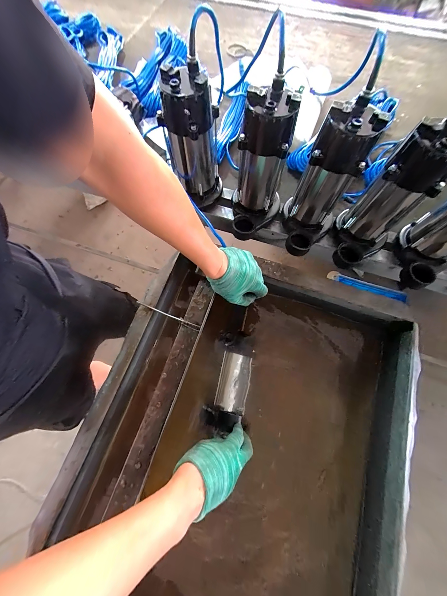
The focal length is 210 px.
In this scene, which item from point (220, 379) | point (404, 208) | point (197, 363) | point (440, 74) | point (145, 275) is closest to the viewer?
point (404, 208)

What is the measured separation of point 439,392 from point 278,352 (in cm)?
133.3

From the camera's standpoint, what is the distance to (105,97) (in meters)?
0.191

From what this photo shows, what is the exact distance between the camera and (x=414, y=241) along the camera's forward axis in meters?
0.469

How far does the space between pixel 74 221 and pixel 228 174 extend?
150.9 cm

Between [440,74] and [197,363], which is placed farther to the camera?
[440,74]

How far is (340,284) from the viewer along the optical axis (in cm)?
48.9

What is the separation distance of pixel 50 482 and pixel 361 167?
1.699 m

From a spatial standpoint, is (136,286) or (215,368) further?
(136,286)

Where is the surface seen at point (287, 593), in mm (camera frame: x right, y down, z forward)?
(126, 584, 418)

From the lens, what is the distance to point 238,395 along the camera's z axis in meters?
0.496

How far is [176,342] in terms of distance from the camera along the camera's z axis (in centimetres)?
44.8

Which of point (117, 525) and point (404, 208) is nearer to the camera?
point (117, 525)

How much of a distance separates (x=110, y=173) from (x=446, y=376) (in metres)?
1.795

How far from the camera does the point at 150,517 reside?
0.832 ft

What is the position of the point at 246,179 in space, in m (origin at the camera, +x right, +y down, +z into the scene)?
(0.050, -0.254, 0.456)

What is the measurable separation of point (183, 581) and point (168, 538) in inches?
13.29

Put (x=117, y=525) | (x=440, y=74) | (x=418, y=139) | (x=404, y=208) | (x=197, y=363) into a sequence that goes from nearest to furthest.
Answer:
(x=117, y=525)
(x=418, y=139)
(x=404, y=208)
(x=197, y=363)
(x=440, y=74)

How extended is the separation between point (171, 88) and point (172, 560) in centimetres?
91.7

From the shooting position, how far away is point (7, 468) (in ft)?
3.395

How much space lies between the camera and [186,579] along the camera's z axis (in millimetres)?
439

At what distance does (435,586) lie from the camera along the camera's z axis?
0.921 metres

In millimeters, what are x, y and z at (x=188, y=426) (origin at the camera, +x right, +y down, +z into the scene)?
(-90, 327, 540)
